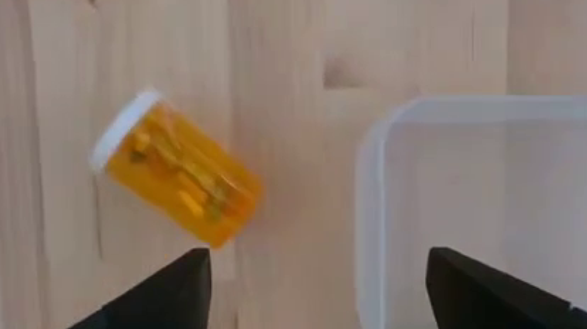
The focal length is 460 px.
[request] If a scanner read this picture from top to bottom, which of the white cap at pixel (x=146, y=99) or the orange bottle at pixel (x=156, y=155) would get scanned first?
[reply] the white cap
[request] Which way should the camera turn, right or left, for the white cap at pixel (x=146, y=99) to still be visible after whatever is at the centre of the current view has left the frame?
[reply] left
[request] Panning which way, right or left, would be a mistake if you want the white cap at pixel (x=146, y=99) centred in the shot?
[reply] right
